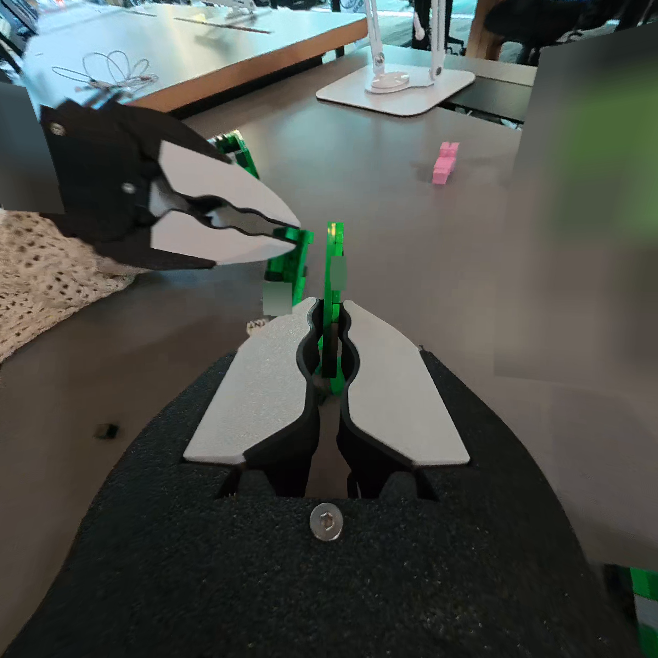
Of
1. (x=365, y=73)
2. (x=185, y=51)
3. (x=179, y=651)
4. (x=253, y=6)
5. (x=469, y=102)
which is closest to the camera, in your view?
(x=179, y=651)

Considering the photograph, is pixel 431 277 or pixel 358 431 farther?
pixel 431 277

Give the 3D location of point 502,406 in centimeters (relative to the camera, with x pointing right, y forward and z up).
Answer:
(10.2, 16.6, -4.5)

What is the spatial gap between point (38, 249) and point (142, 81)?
57.4cm

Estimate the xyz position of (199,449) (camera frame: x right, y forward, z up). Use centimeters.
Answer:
(-2.9, 6.5, -2.7)

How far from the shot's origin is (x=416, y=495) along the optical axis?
0.057 meters

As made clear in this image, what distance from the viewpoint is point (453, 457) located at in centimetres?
6.4

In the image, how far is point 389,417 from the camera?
7.3 cm

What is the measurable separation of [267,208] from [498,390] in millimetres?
185

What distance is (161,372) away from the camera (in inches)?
8.61

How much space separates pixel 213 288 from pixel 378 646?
0.866 ft

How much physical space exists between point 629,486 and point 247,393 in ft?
0.608

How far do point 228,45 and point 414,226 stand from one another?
2.411 ft

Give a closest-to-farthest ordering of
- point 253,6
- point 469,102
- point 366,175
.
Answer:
point 366,175, point 469,102, point 253,6

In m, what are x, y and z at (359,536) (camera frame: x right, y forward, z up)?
(0.005, 0.048, -0.034)

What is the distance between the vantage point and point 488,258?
9.08 inches

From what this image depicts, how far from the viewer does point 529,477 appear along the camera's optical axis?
0.198 feet

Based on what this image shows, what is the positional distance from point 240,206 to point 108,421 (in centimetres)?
17.5

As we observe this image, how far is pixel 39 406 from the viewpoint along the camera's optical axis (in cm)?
21.9

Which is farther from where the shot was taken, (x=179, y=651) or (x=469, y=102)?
(x=469, y=102)

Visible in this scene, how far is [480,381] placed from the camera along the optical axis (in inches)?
6.95

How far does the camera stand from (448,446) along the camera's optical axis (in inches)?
2.60

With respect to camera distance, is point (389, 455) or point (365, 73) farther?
point (365, 73)
